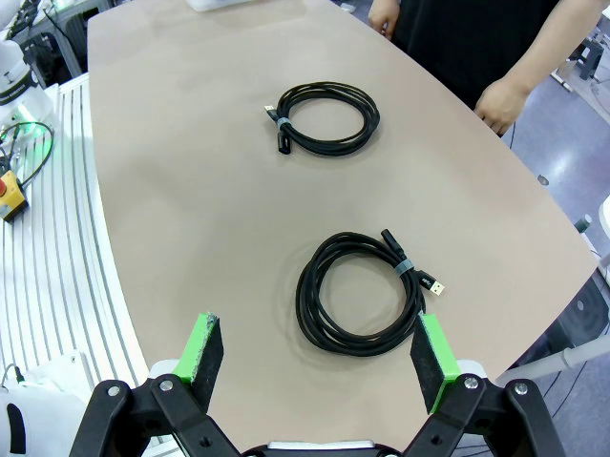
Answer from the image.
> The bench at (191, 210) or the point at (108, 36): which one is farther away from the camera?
point at (108, 36)
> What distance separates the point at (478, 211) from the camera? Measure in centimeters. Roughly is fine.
43
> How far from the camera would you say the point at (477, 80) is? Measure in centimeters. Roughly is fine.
63
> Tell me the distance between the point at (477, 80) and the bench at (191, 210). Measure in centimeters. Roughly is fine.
63
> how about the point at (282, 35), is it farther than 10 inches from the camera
yes
